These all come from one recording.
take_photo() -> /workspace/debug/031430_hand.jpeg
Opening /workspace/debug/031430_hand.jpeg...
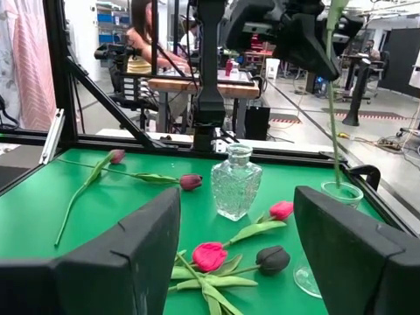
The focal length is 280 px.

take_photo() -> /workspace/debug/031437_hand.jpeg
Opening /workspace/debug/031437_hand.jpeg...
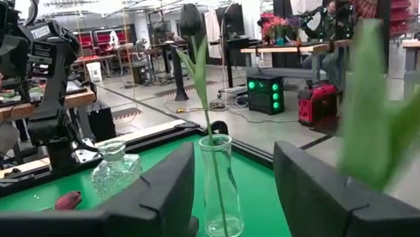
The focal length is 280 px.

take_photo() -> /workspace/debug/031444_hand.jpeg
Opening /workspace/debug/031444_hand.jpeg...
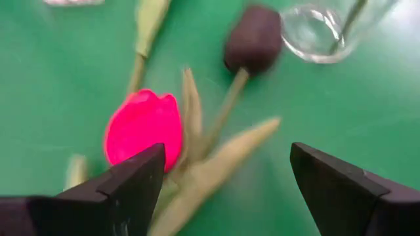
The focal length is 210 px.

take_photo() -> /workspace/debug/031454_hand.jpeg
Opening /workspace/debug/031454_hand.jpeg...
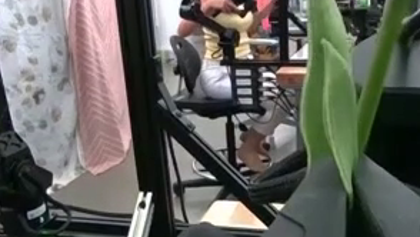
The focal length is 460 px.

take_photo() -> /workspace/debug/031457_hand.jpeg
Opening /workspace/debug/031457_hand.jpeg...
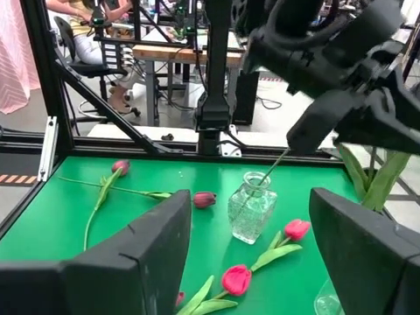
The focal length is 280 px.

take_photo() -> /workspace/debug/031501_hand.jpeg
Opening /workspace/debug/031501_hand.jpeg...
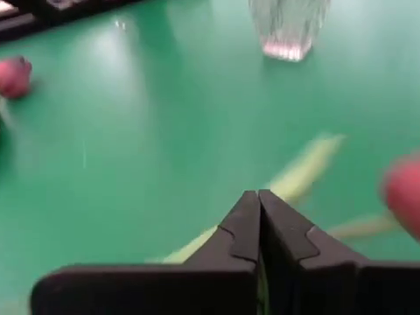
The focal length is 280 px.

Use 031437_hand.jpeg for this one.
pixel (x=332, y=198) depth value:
6.5 cm
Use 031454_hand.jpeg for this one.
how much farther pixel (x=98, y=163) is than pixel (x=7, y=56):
59.1 cm
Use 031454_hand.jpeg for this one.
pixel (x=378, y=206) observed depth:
7.4 cm
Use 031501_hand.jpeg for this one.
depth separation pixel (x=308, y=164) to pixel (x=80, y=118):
6.7 cm
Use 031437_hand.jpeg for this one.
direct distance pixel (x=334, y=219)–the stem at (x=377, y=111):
4.8 cm
